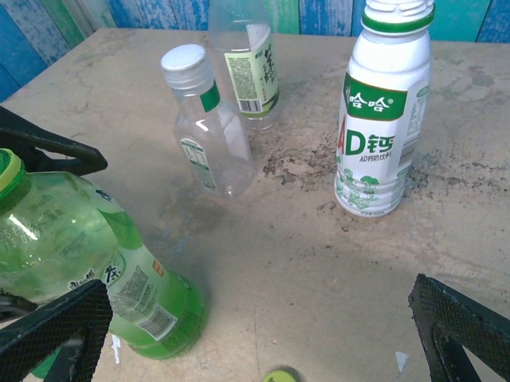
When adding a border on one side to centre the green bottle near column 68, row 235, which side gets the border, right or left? left
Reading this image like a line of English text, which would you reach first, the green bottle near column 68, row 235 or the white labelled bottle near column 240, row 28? the green bottle
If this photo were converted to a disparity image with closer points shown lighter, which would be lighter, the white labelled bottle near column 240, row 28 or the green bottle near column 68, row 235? the green bottle
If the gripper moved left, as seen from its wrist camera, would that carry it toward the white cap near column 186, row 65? yes
